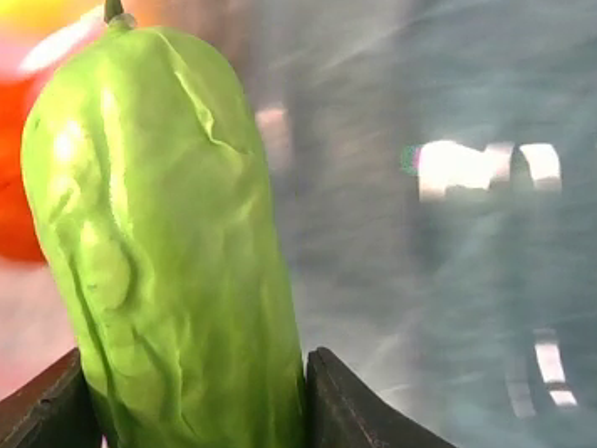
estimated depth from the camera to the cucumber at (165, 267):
10.1 centimetres.
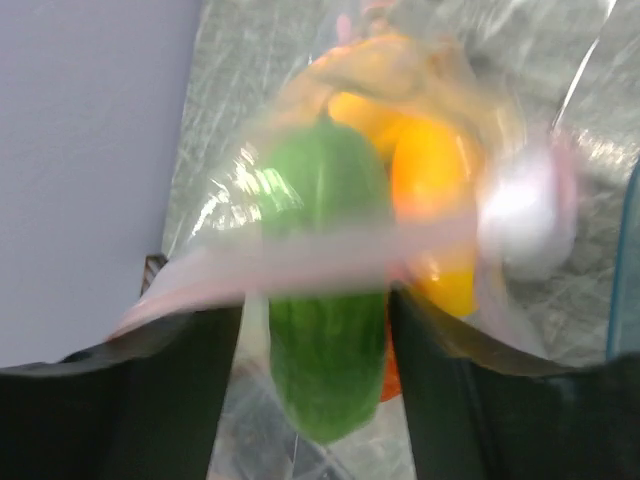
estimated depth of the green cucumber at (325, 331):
13.2 centimetres.
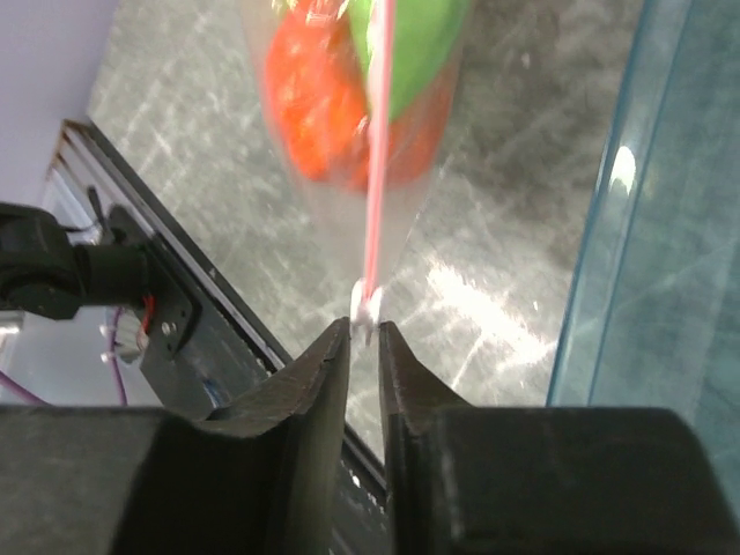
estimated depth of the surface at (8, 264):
33.4 centimetres.
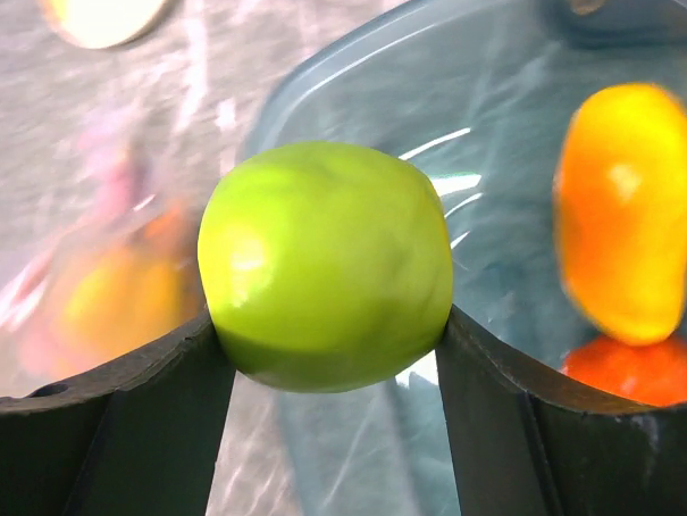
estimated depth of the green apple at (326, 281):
10.6 centimetres.
